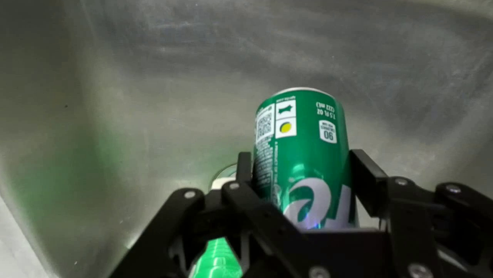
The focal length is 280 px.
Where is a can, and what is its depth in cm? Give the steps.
Position in the image: (302, 141)
Edge pixels: (253, 161), (348, 156)
Size in pixels = √((348 − 253)² + (161 − 156)²) = 95 px
True size ≈ 5.0 cm
Depth = focal length × true size ÷ size in pixels = 280 × 5.0 ÷ 95 = 14.7 cm
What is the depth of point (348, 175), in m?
0.145
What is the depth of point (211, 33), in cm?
22.7
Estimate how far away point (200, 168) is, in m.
0.330
